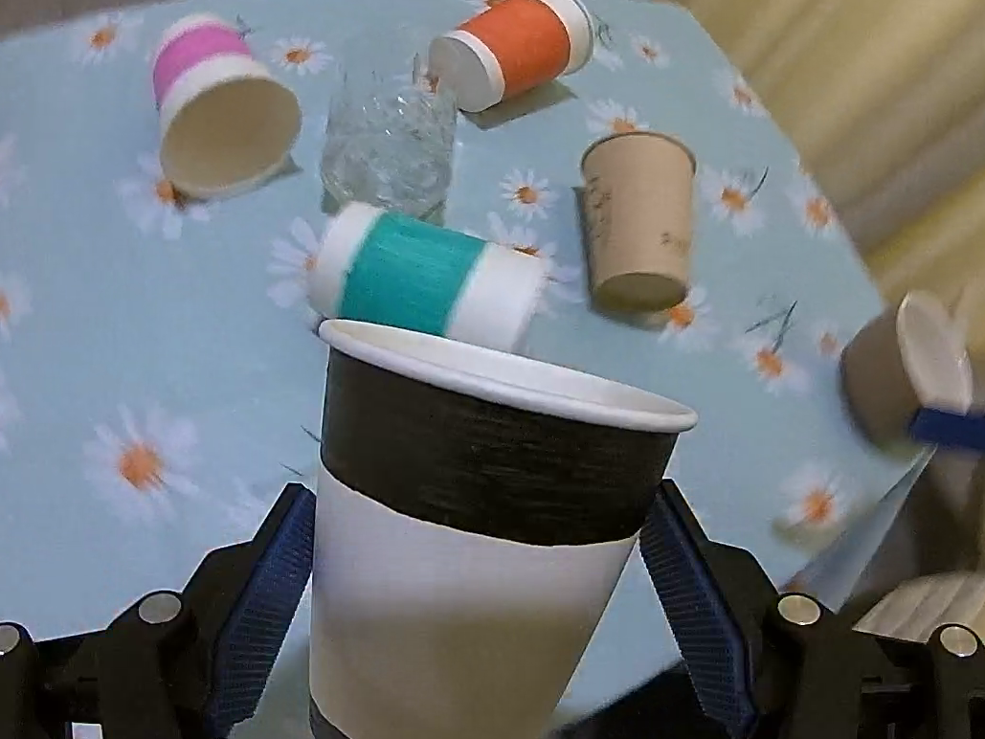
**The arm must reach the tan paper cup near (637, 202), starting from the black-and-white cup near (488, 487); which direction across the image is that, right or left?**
Right.

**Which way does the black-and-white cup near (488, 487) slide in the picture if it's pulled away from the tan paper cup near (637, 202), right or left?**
Left.

